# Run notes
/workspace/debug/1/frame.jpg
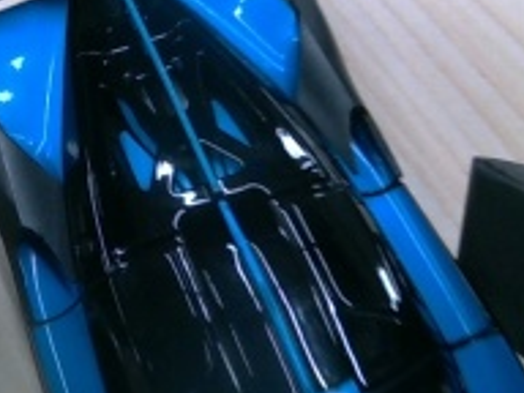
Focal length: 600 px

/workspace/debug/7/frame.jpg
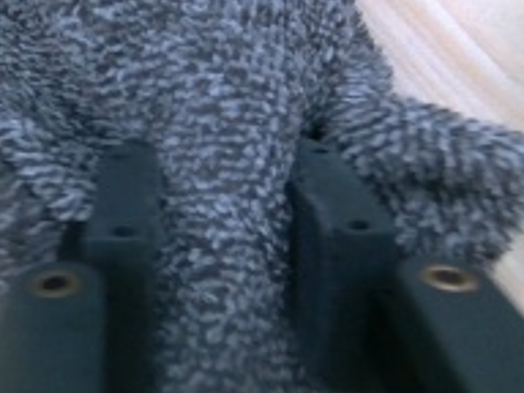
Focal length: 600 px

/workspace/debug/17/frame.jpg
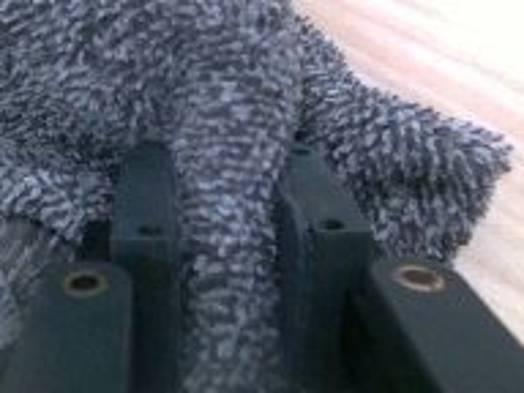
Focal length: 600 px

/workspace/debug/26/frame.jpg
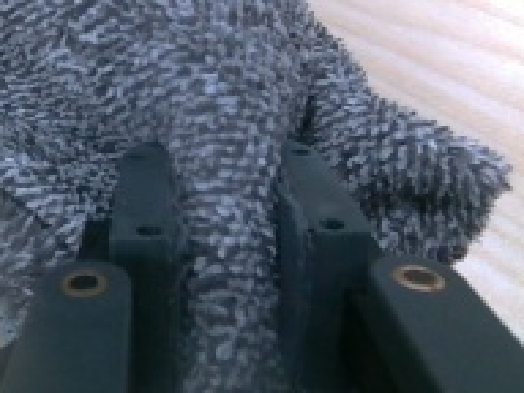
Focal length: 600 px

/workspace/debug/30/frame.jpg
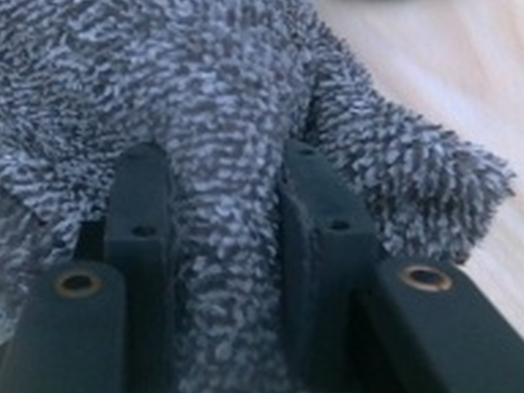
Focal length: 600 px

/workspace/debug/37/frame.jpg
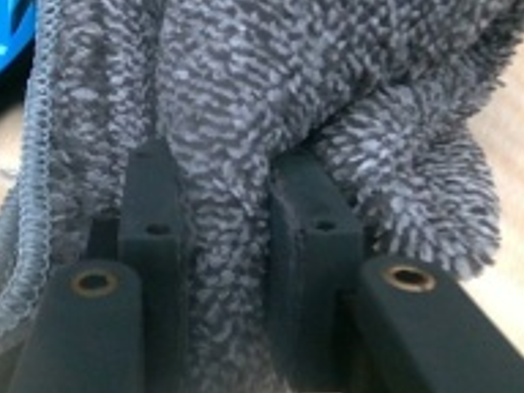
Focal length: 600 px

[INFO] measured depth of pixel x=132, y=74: 9.0 centimetres
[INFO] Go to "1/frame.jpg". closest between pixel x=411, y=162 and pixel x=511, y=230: pixel x=511, y=230
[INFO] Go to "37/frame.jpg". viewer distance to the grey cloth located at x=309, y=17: 8.0 centimetres
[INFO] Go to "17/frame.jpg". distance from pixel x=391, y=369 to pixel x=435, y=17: 10.3 centimetres
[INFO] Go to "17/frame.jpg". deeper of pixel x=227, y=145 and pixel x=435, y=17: pixel x=435, y=17
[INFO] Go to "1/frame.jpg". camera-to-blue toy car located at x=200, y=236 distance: 8.6 centimetres
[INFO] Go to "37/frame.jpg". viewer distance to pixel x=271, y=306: 8.4 centimetres
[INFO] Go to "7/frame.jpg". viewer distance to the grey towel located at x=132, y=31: 9.0 centimetres
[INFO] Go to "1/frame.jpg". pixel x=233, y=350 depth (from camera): 8.2 centimetres
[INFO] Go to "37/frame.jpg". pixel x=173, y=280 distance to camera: 7.0 centimetres
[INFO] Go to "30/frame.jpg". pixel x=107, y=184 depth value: 8.9 centimetres
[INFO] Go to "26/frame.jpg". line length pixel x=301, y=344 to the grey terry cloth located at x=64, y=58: 6.1 centimetres
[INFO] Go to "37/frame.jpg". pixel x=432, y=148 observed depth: 9.9 centimetres
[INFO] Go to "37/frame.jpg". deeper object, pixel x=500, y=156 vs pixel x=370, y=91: pixel x=500, y=156
